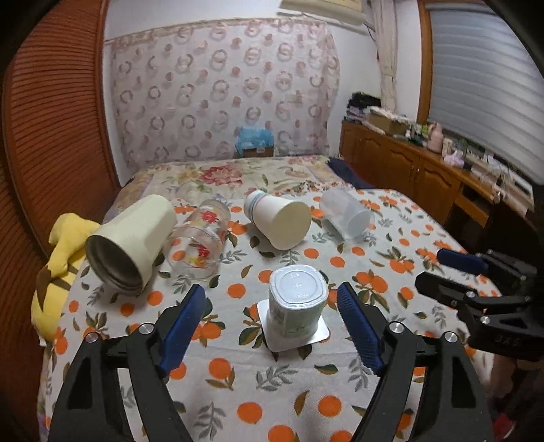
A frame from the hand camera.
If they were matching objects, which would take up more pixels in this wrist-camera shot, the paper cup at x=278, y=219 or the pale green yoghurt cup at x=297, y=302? The pale green yoghurt cup
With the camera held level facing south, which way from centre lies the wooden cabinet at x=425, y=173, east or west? West
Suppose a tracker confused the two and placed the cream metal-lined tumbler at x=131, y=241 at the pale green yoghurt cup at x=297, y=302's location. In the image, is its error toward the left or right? Right
